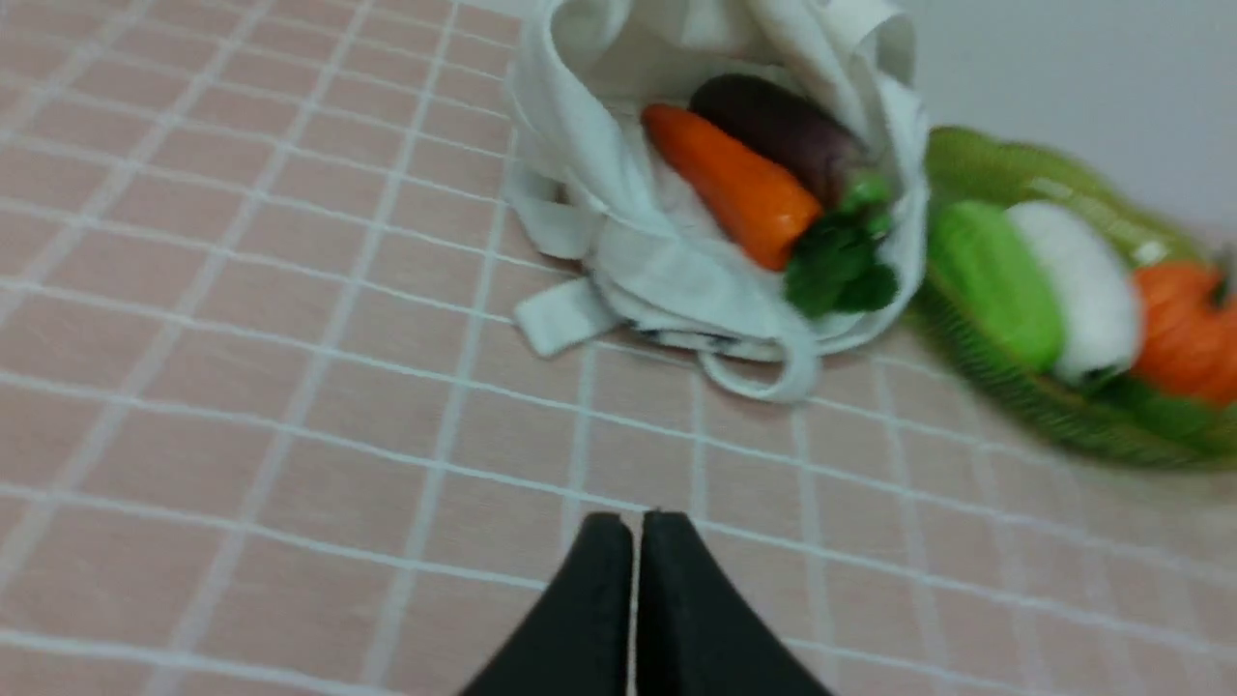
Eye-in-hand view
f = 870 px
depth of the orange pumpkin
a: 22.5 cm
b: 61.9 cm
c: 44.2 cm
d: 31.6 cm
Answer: c
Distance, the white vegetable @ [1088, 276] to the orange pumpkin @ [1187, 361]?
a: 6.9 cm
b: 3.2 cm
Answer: a
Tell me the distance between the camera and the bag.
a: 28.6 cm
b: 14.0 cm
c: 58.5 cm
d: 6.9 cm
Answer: a
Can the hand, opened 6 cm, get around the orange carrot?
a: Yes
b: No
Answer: a
